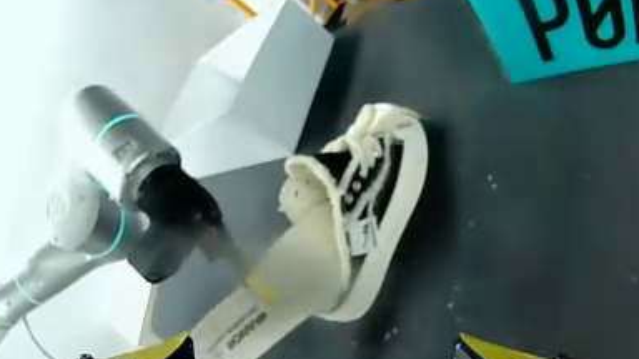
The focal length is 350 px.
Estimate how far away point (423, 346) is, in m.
0.311
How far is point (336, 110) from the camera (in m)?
0.554
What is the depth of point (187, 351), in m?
0.098
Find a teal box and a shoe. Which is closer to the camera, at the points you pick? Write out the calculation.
Teal box: pixel (593, 15), depth ~ 21.8 cm
Shoe: pixel (366, 173), depth ~ 35.5 cm
Compare the depths: 21.8 < 35.5
Closer: teal box
